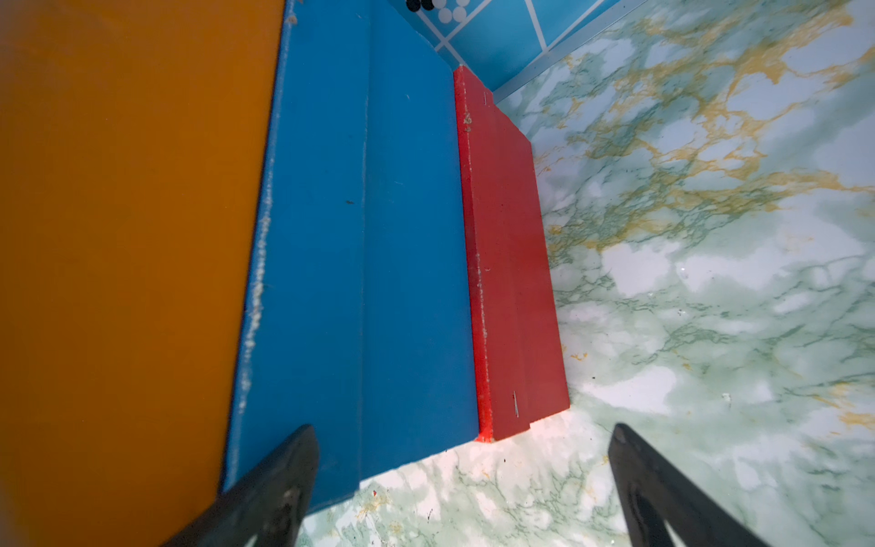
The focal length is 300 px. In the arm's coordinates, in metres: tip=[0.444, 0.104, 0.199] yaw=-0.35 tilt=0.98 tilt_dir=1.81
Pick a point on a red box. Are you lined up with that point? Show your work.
Red box: pixel (506, 260)
Going straight down, the gripper lands at: (610, 401)
Error right in the picture ≈ -0.037 m
Error up in the picture ≈ 0.090 m
Picture right, in the arm's axes = (cos(yaw), sin(yaw)) = (cos(-0.35), sin(-0.35)) = (0.939, -0.343)
Picture up, in the arm's axes = (-sin(yaw), cos(yaw)) = (0.343, 0.939)
Move = error right · picture right + error up · picture up = -0.037 · (0.939, -0.343) + 0.090 · (0.343, 0.939) = (-0.004, 0.097) m
Goal = tip + move = (0.444, 0.104) + (-0.004, 0.097) = (0.440, 0.201) m
Distance to move = √((-0.004)² + 0.097²) = 0.097 m
Lined up (within 0.02 m)? 0.097 ≥ 0.02, so no
